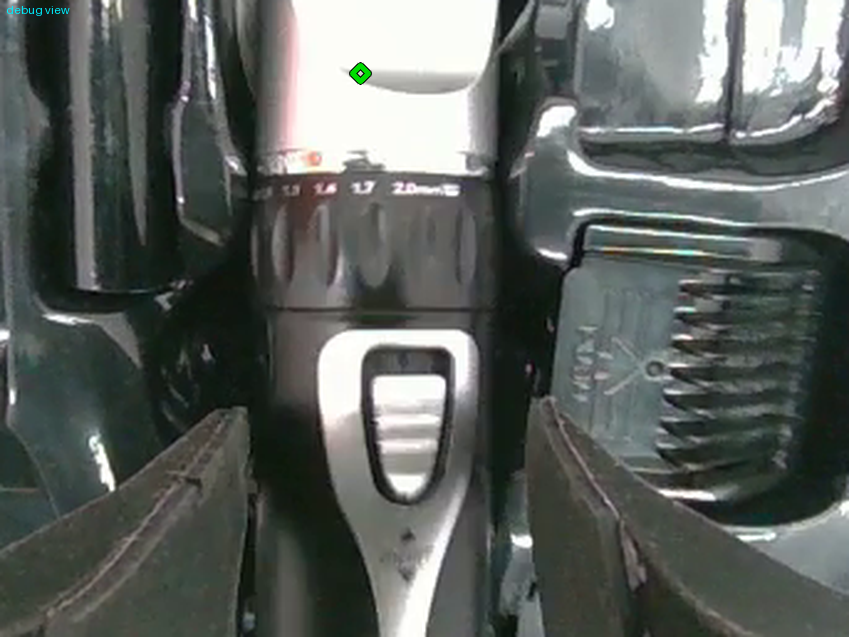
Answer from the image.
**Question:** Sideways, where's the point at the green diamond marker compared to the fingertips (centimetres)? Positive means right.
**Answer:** -0.4

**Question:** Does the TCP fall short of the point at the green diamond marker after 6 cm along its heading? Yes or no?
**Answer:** No

